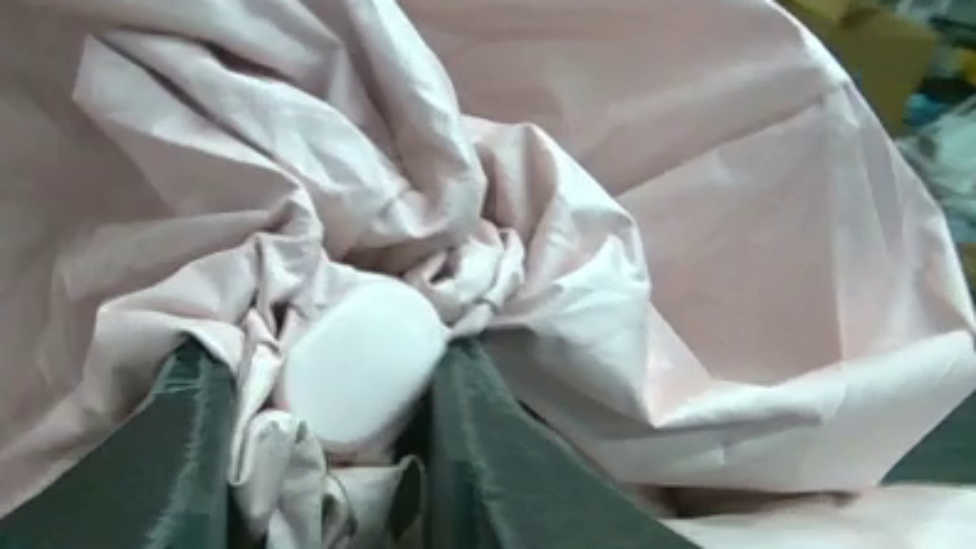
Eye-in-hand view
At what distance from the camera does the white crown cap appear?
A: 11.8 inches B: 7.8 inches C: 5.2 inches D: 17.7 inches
C
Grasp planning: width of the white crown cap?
0.6 inches.
